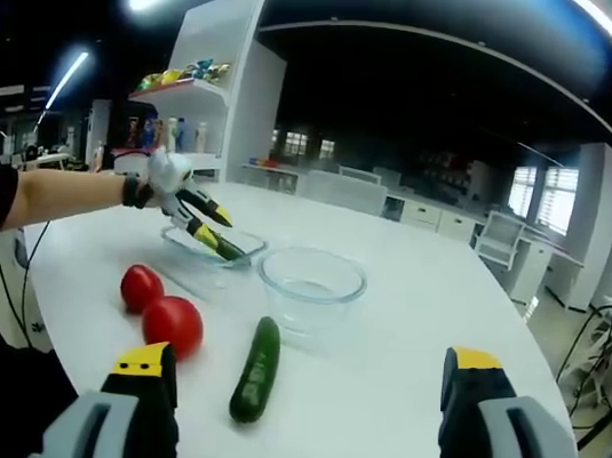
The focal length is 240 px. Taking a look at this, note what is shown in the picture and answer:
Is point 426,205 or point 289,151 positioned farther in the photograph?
point 289,151

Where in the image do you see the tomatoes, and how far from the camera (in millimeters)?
[141, 288], 259 millimeters

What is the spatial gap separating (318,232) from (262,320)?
1.608ft

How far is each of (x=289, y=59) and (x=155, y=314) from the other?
14.618ft

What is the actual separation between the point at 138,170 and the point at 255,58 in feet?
8.621

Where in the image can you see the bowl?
(311, 279)

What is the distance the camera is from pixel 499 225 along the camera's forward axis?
1.879m

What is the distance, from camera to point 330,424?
0.181m

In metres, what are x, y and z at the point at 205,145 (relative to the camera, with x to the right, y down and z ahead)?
(-0.583, -0.488, 1.256)

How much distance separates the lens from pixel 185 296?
337mm

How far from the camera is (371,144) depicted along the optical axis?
11.537 ft

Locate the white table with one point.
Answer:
(386, 347)

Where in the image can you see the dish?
(214, 250)

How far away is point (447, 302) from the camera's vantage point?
1.465 feet

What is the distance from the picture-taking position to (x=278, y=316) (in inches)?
13.43

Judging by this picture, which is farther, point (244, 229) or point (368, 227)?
point (368, 227)

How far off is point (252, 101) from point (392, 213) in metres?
2.417

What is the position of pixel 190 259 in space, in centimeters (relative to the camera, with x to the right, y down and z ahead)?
(-23.3, 6.2, 44.5)

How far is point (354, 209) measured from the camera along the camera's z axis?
1.240 meters

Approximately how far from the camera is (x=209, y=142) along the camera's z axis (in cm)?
125.0

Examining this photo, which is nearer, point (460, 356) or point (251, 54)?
point (460, 356)
